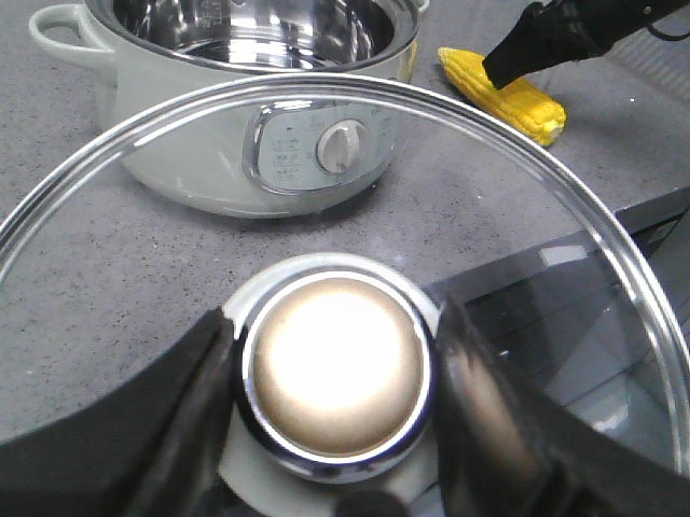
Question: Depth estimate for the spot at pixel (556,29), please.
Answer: about 45.0 centimeters

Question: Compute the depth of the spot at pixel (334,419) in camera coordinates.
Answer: about 10.6 centimeters

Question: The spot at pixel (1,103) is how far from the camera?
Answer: about 47.7 centimeters

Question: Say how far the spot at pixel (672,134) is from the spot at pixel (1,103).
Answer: about 68.5 centimeters

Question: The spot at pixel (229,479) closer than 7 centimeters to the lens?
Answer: no

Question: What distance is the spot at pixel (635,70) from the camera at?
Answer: about 71.0 centimeters

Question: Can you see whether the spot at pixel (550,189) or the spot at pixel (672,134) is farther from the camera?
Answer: the spot at pixel (672,134)

